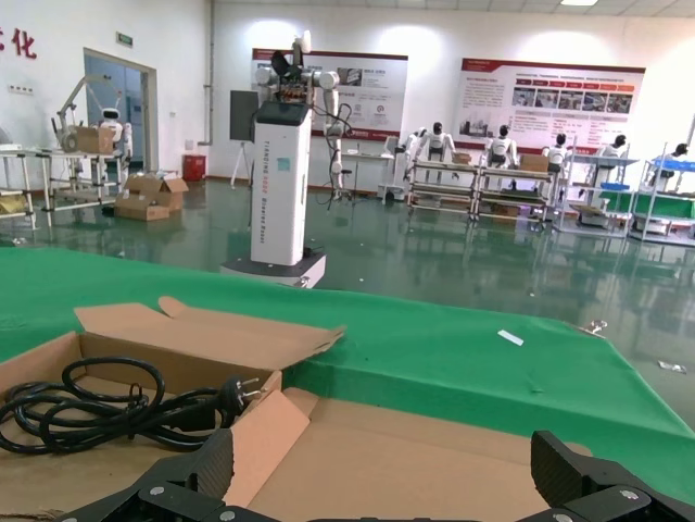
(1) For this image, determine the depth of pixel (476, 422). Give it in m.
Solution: 0.47 metres.
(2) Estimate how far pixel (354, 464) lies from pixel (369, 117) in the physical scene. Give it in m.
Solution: 6.49 metres.
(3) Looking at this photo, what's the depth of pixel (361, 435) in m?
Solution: 0.42 metres.
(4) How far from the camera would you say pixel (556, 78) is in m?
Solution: 5.90 metres.
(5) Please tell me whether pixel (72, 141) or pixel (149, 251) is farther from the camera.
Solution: Pixel (72, 141).
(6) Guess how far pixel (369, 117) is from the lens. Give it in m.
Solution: 6.41 metres.
